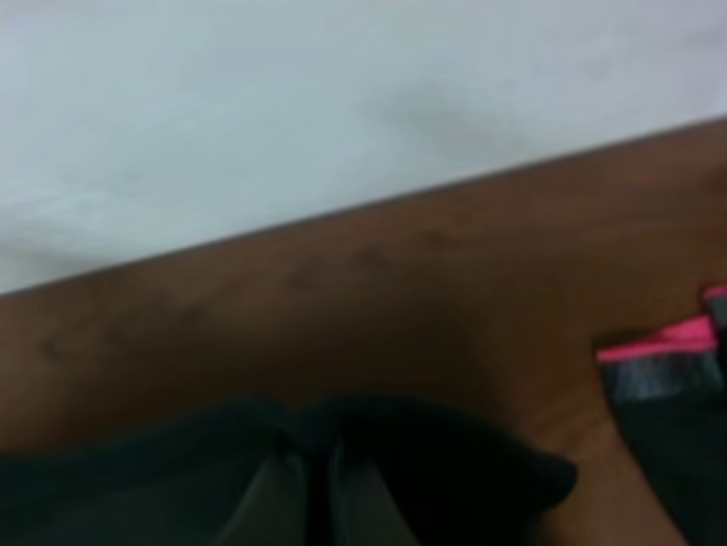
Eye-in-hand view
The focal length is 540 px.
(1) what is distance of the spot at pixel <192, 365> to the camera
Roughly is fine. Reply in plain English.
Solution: 61 cm from the camera.
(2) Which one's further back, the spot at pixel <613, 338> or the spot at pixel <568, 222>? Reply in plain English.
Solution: The more distant is the spot at pixel <568, 222>.
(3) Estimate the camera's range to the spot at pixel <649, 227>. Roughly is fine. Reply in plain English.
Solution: Close to 61 cm.
